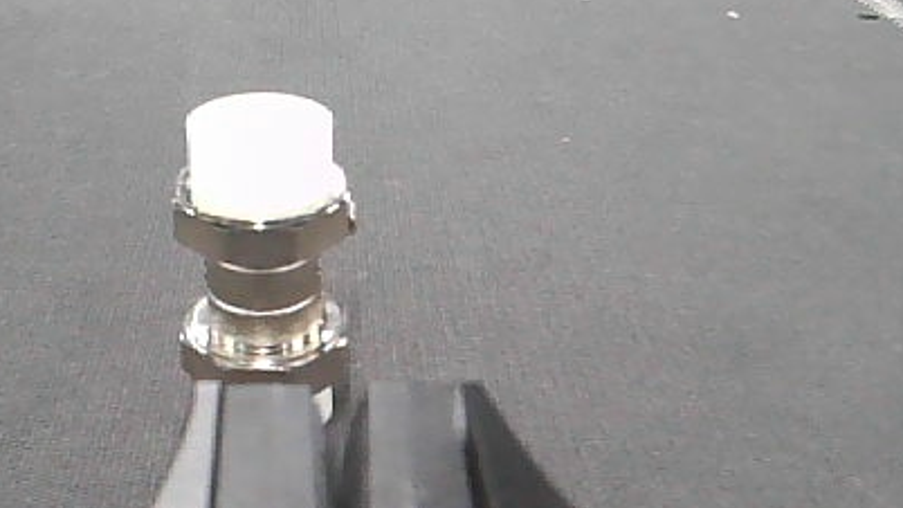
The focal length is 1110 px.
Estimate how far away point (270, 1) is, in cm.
73.9
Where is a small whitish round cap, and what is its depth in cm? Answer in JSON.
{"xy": [261, 144], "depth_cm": 28.1}
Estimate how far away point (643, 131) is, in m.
0.55
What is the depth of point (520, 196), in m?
0.48
